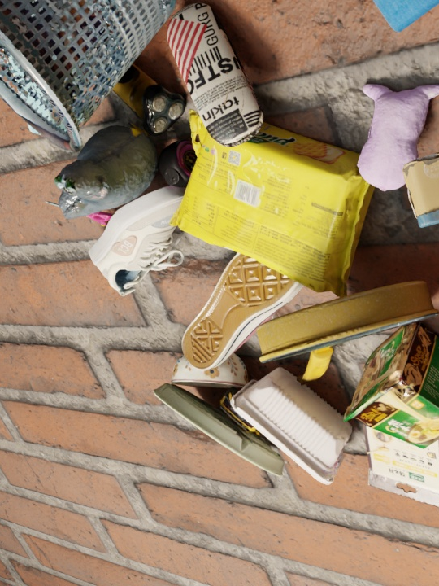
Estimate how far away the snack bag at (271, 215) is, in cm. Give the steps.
Edges: (191, 175), (361, 231)
Real size ≈ 20.3 cm
Size in pixels = √((361 − 191)² + (231 − 175)²) = 179 px
Focal length ≈ 750 px
Depth = focal length × real size ÷ size in pixels = 750 × 20.3 ÷ 179 = 85.1 cm
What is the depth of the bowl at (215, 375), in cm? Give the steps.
Edges: (172, 370), (246, 370)
Real size ≈ 10.9 cm
Size in pixels = 246 − 172 = 74 px
Depth = focal length × real size ÷ size in pixels = 750 × 10.9 ÷ 74 = 110.5 cm
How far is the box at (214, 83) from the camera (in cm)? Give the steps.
Edges: (181, 10), (243, 142)
Real size ≈ 15.6 cm
Size in pixels = √((243 − 181)² + (142 − 10)²) = 146 px
Depth = focal length × real size ÷ size in pixels = 750 × 15.6 ÷ 146 = 80.1 cm
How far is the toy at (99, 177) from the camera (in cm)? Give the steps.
Edges: (56, 176), (154, 175)
Real size ≈ 12.2 cm
Size in pixels = √((154 − 56)² + (176 − 175)²) = 98 px
Depth = focal length × real size ÷ size in pixels = 750 × 12.2 ÷ 98 = 93.4 cm
